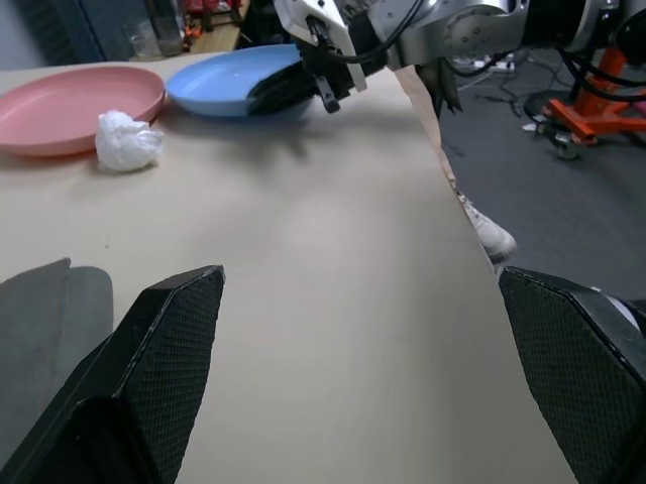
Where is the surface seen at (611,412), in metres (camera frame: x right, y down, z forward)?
(0.045, 0.027, 0.062)

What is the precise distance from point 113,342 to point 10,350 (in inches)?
7.29

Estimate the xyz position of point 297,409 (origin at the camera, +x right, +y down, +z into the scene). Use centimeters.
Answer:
(-1.3, 8.5, 20.2)

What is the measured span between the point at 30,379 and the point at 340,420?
14.9 cm

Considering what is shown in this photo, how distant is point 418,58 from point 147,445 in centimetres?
39.7

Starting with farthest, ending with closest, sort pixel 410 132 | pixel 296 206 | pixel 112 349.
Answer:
pixel 410 132 > pixel 296 206 > pixel 112 349

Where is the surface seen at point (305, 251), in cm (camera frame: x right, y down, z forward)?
(-1.3, 0.6, 28.6)

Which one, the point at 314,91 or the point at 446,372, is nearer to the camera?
the point at 446,372

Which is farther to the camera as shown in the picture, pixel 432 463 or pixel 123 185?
pixel 123 185

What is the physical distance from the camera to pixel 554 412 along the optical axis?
7.8cm

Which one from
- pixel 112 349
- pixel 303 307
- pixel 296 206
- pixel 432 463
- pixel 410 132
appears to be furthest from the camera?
pixel 410 132

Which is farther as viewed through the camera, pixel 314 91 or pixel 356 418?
pixel 314 91

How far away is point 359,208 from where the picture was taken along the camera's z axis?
0.318 m

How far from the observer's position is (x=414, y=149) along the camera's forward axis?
14.94 inches

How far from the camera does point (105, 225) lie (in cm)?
32.3

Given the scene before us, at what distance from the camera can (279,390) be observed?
0.210 metres

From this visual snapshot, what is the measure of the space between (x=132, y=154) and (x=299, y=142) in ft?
0.519

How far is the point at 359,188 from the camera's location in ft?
1.112

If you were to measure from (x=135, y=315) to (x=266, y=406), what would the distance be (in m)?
0.152

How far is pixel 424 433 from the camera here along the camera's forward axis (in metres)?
0.190

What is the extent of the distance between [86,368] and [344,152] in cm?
34.1

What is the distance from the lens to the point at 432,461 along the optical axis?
18.0cm

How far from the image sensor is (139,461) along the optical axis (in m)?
0.061
